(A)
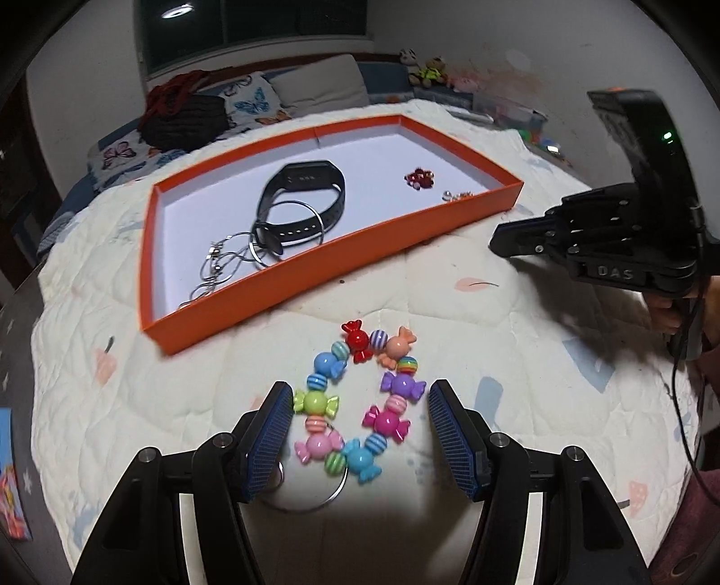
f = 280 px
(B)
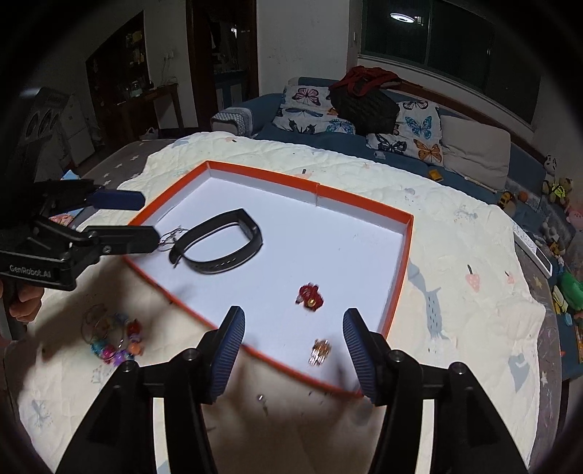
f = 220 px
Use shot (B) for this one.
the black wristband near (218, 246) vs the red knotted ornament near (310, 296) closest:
The red knotted ornament.
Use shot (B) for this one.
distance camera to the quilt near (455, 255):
22.2 cm.
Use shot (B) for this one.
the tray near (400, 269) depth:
18.2 cm.
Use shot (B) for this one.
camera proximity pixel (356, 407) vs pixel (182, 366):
Pixel (182, 366).
